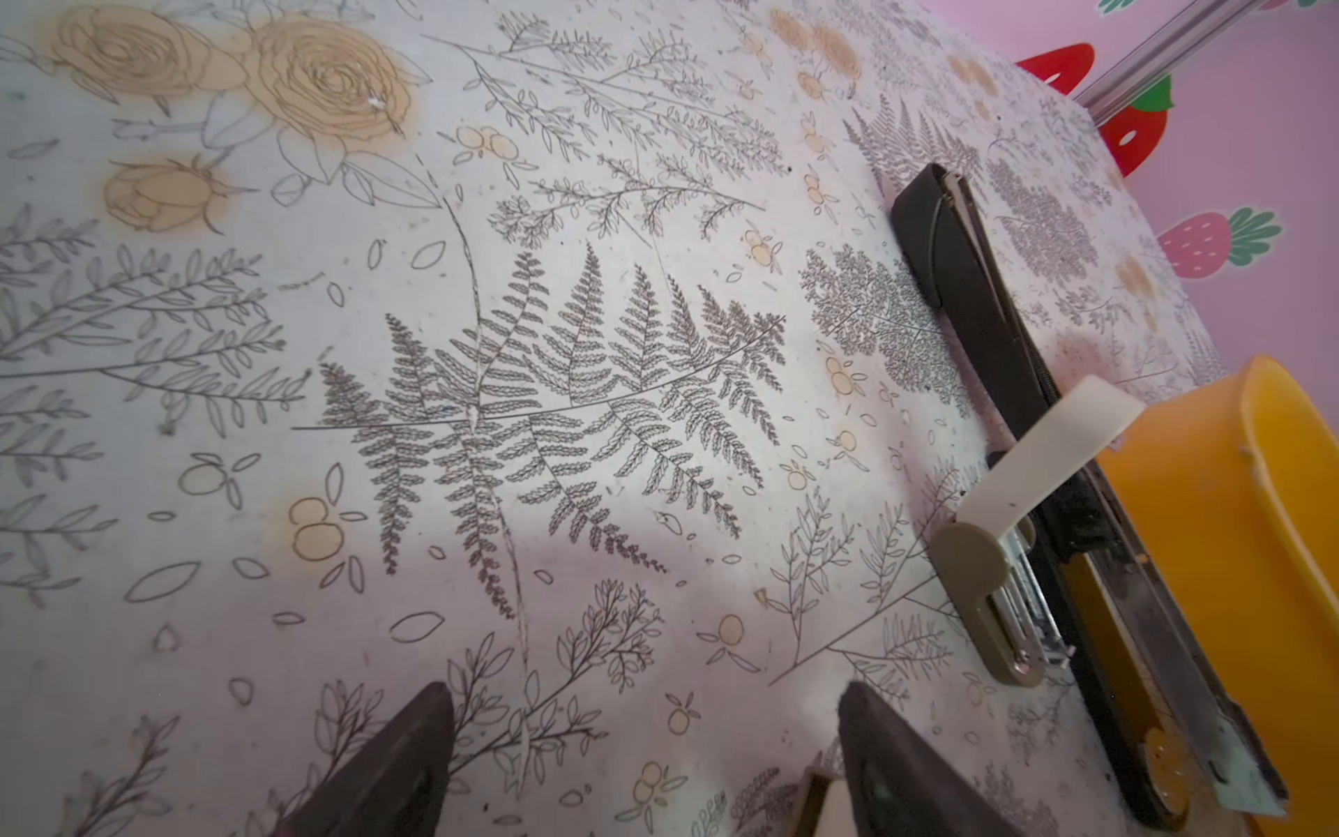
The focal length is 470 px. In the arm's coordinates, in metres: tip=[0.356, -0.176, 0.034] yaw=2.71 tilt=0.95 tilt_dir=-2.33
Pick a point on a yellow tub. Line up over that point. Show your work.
Yellow tub: pixel (1201, 457)
Where the gripper would land: (602, 700)
Error right in the image ≈ 0.254 m
Error up in the image ≈ 0.082 m
Image right, in the arm's axes = (cos(yaw), sin(yaw)) = (cos(2.71), sin(2.71)) = (-0.908, 0.418)
Image up, in the arm's axes = (-sin(yaw), cos(yaw)) = (-0.418, -0.908)
Move = error right × image right + error up × image up = 0.254 × (-0.908, 0.418) + 0.082 × (-0.418, -0.908) = (-0.265, 0.032) m
Target = tip + move = (0.356, -0.176) + (-0.265, 0.032) = (0.091, -0.144) m
Length of the move = √((-0.265)² + 0.032²) = 0.267 m
Already lined up (within 0.02 m)? 0.267 ≥ 0.02, so no
